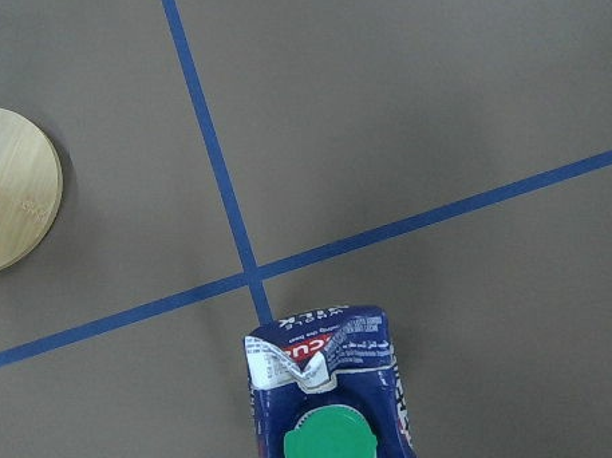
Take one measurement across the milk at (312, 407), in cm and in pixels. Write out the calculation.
Physical size ≈ 6.1 cm
Edge pixels: (253, 412), (405, 400)
Apparent size = √((405 − 253)² + (412 − 400)²) = 152 px
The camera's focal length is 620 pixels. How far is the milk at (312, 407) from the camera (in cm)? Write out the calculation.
Distance = focal length × physical size ÷ apparent size = 620 × 6.1 ÷ 152 = 24.9 cm
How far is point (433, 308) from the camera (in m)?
0.439
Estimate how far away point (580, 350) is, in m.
0.428
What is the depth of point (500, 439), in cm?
41.8
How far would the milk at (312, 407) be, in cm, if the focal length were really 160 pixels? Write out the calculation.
Distance = focal length × physical size ÷ apparent size = 160 × 6.1 ÷ 152 = 6.4 cm
